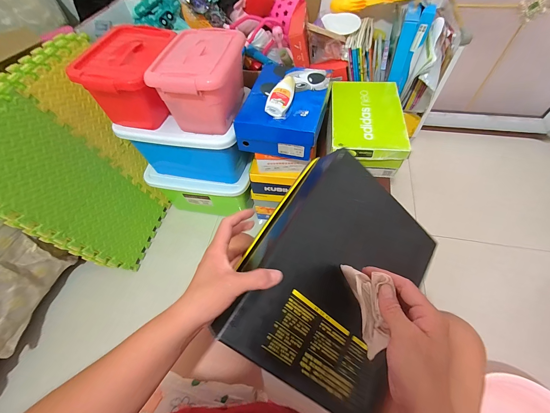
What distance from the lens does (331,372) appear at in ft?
0.988

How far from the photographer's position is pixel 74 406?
0.753 ft

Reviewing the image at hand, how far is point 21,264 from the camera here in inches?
32.02

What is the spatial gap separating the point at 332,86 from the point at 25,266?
1.152 meters

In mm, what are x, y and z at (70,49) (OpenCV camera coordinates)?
(-622, -479, 760)

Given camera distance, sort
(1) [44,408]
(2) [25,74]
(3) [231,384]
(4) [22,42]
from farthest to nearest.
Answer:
(4) [22,42]
(2) [25,74]
(3) [231,384]
(1) [44,408]

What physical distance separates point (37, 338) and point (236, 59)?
1.149 m

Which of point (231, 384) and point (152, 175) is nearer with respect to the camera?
point (231, 384)

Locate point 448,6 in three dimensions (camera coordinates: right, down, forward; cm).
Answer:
(54.9, -63.3, 79.0)

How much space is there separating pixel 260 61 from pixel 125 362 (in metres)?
0.951

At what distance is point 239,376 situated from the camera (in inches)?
15.62

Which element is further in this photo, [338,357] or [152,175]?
[152,175]

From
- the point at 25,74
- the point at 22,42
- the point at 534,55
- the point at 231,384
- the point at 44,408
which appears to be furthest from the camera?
the point at 534,55

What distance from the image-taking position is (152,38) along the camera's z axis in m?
0.700

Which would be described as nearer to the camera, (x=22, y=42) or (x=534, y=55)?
(x=22, y=42)

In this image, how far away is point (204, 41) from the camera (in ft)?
2.143

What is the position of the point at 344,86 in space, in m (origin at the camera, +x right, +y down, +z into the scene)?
(0.212, -0.367, 0.765)

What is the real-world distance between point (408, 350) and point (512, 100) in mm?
2000

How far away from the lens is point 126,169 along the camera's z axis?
37.18 inches

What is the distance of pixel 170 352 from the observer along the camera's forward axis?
25.2cm

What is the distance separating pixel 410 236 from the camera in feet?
1.314

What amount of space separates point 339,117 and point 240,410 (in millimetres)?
675

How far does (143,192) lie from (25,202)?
1.171 feet
